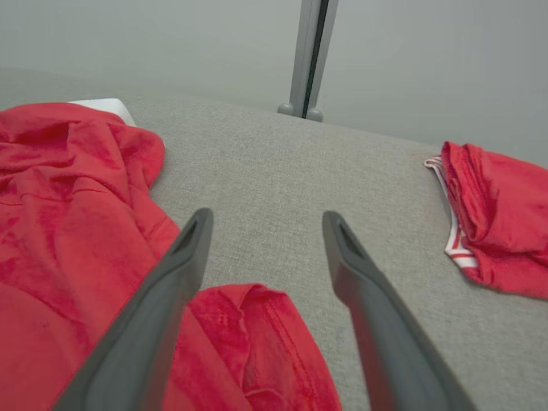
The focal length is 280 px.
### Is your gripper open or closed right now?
My gripper is open, with a gap between its fingers.

### The surface at (283, 111) vs the garment at (21, 229), which is nearer the lens?
The garment at (21, 229) sits closer.

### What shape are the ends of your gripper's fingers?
The ends of my gripper's fingers are narrow and rounded.

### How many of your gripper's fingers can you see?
Two fingers

